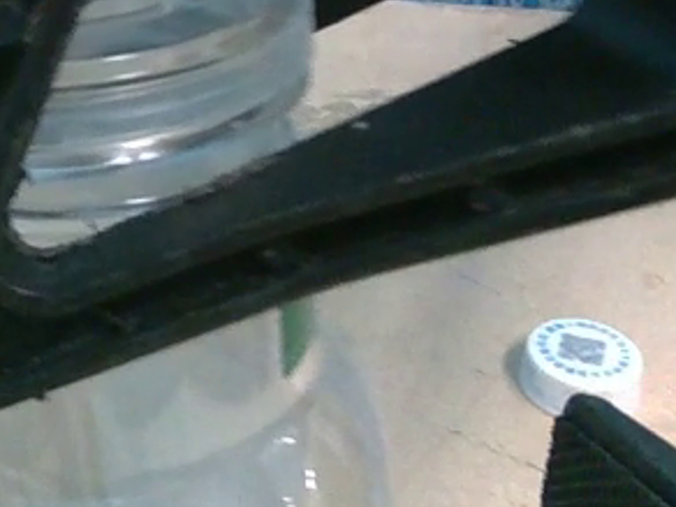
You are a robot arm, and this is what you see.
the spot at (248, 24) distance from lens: 8.0 cm.
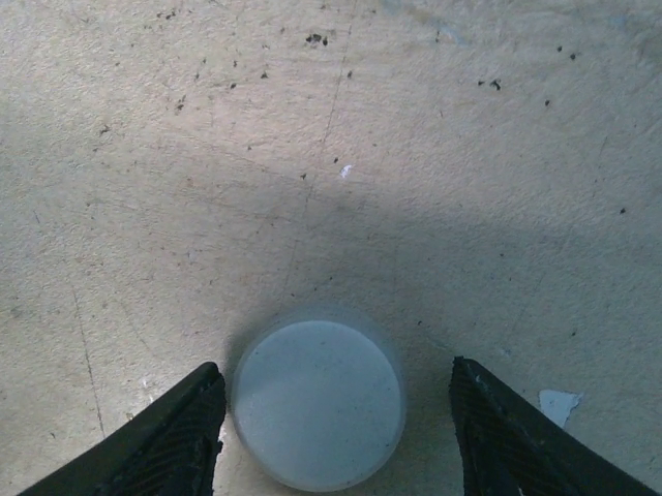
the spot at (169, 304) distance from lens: 10.2 cm.
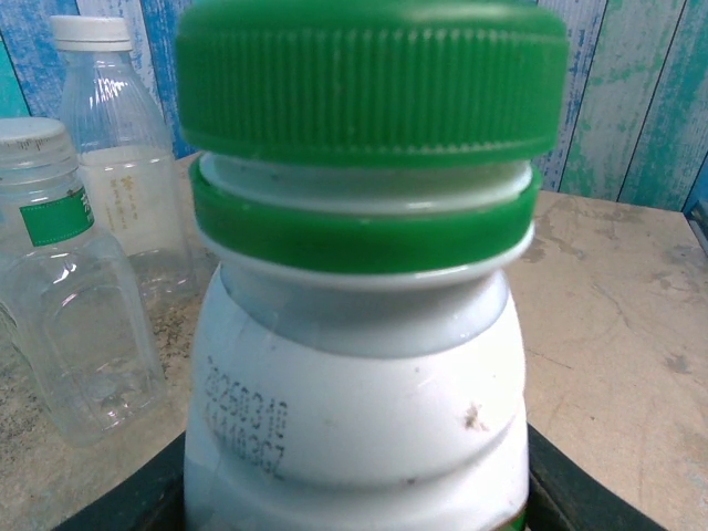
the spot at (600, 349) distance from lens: 31.1 cm.
